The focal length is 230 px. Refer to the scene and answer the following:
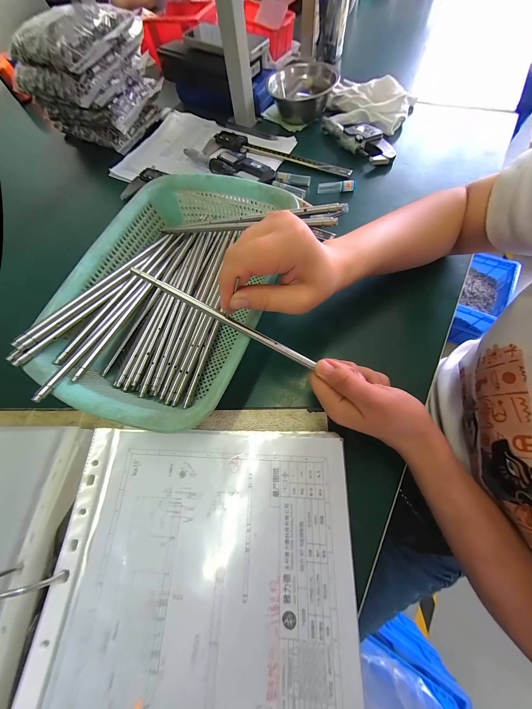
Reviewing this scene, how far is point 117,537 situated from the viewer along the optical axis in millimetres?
197

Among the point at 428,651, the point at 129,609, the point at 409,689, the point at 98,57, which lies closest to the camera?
the point at 129,609

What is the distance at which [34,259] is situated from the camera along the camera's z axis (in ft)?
1.89

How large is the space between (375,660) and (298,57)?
1289 mm

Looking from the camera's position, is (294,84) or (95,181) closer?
(294,84)

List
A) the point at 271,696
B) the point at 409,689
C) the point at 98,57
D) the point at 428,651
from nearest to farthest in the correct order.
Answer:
the point at 271,696 → the point at 98,57 → the point at 409,689 → the point at 428,651

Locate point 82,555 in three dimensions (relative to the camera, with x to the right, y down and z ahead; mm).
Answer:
(-152, 167, 191)

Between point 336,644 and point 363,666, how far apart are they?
0.50 m

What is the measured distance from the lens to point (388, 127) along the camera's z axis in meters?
0.39

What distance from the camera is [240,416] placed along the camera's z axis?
0.25 meters

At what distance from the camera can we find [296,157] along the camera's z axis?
39.4 centimetres

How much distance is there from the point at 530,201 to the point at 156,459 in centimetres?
38.5

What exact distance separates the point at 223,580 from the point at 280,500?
0.07m

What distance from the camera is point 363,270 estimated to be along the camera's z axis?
207 mm

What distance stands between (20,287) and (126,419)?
657 mm

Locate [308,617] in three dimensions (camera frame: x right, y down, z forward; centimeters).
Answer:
(3.0, 18.8, 16.4)

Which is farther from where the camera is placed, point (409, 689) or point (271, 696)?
point (409, 689)

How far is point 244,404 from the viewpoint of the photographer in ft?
0.85

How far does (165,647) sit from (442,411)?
33.5cm

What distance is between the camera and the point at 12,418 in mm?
271

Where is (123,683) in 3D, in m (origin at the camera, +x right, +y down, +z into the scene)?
(-0.101, 0.232, 0.162)

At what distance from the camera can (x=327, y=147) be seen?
0.42 metres

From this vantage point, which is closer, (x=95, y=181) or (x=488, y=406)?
(x=488, y=406)
